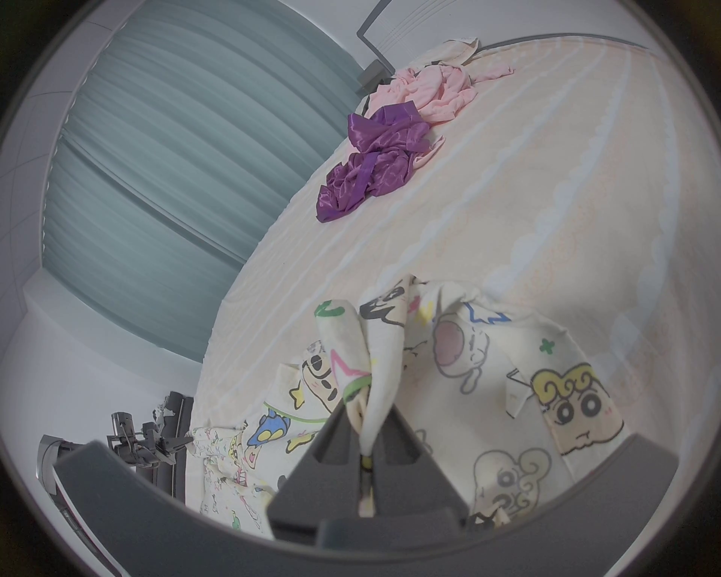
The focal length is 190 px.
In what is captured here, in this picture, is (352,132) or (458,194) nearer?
(458,194)

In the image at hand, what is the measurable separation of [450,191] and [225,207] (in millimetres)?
1569

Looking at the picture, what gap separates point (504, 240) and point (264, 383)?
32.0 cm

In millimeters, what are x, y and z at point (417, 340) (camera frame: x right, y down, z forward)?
(35, 32, 114)

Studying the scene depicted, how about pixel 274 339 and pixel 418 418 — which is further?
pixel 274 339

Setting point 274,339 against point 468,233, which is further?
point 274,339

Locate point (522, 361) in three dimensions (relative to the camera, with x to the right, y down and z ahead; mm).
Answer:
(79, 36, 74)

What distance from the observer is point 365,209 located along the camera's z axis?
278mm

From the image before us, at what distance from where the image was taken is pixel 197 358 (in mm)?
1837

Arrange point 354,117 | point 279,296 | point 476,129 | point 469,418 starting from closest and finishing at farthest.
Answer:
point 469,418 < point 476,129 < point 354,117 < point 279,296

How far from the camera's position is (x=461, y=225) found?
145 mm

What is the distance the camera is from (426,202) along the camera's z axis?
189mm

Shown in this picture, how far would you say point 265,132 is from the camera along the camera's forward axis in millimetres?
1009

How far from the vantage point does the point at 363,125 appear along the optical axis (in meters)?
0.249

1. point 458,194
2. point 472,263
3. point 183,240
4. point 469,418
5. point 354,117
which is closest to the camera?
point 469,418

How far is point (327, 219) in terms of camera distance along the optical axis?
362 millimetres

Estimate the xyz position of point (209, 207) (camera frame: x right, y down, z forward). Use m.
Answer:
(-1.111, -0.596, 1.152)

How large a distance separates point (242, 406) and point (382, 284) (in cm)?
30.7

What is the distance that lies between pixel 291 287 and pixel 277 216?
4.161 ft

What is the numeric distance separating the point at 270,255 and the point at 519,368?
0.706 m

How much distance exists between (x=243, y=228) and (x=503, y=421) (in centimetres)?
166.6

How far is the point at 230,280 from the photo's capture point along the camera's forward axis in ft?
4.938

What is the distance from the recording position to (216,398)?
39.0 centimetres
